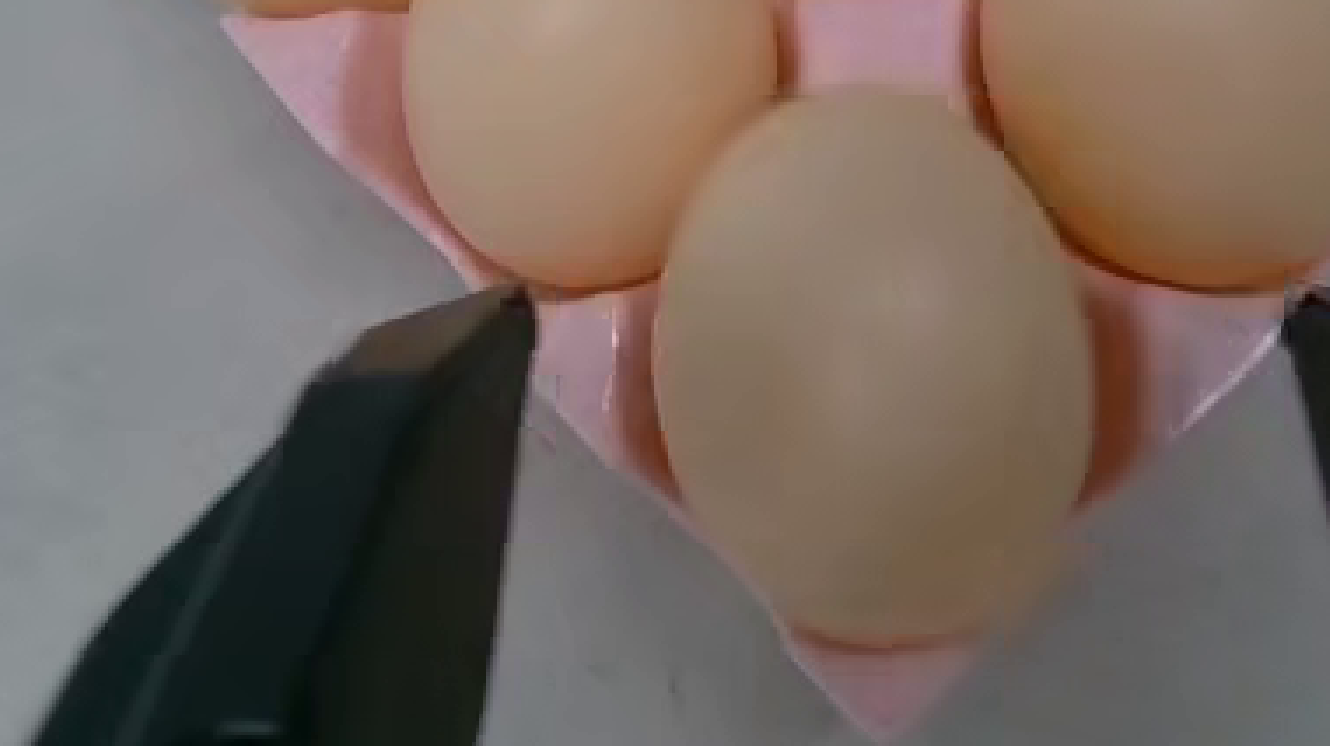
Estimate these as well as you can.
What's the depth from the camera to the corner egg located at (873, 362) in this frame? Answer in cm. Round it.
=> It's 10 cm away.
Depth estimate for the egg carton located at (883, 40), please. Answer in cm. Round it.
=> The egg carton located at (883, 40) sits about 13 cm away.
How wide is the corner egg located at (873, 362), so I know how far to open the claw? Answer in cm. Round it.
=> Close to 4 cm.
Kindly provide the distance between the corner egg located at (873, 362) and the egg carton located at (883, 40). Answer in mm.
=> Around 42 mm, point to point.
